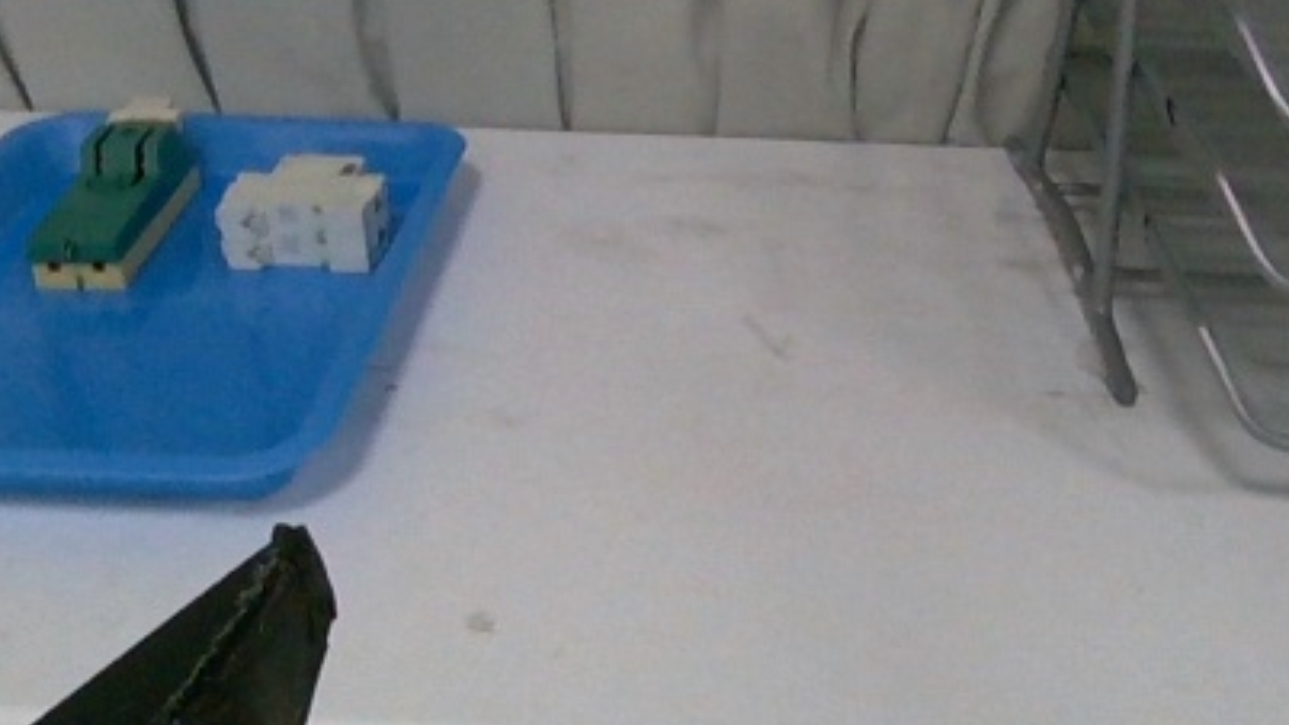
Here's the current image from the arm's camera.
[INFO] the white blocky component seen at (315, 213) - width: 0.087m
